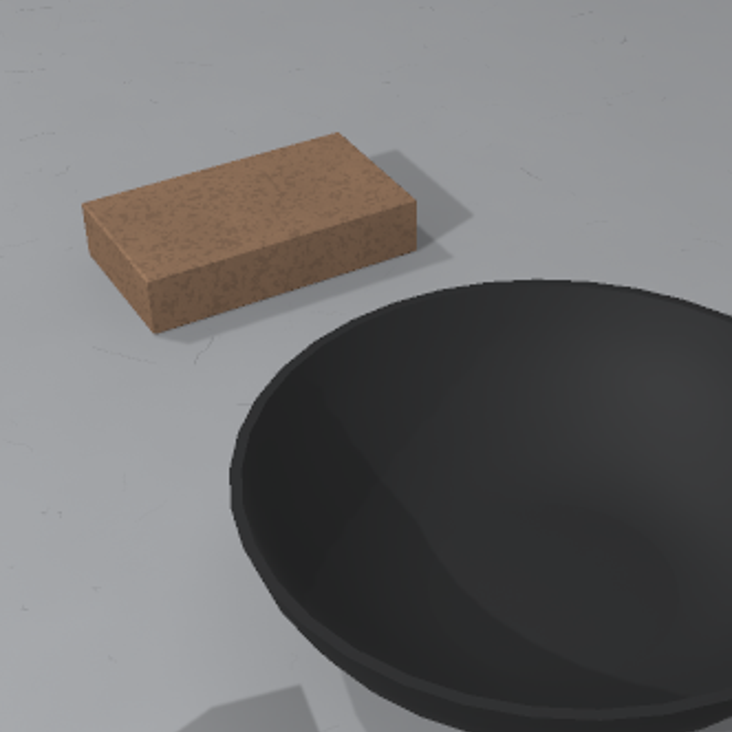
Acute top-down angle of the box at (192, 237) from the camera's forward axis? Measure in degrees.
61°
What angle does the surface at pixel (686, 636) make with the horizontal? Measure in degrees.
5°
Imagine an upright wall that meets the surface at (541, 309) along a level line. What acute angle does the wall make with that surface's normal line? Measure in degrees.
72°
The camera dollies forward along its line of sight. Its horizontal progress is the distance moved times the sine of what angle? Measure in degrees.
53°
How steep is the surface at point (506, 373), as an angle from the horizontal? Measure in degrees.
50°
